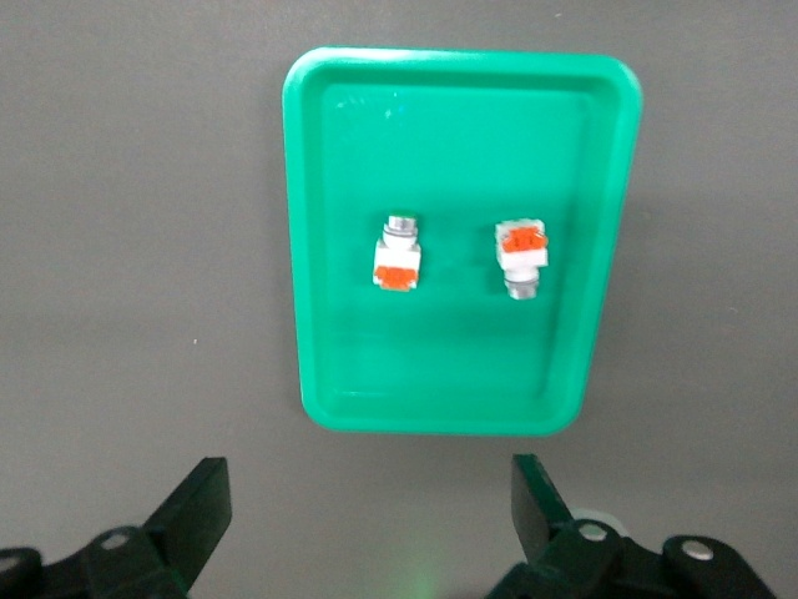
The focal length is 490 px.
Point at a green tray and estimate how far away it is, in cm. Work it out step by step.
Pixel: (464, 140)
Edges: (453, 432), (463, 51)
Span in pixels = √((463 - 453)² + (432 - 51)²) = 381 px
Physical span ≈ 32.9 cm
Distance from the camera = focal length · physical span / span in pixels = 490 · 32.9 / 381 = 42.3 cm
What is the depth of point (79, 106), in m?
0.381
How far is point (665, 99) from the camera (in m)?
0.376
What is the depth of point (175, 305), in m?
0.449
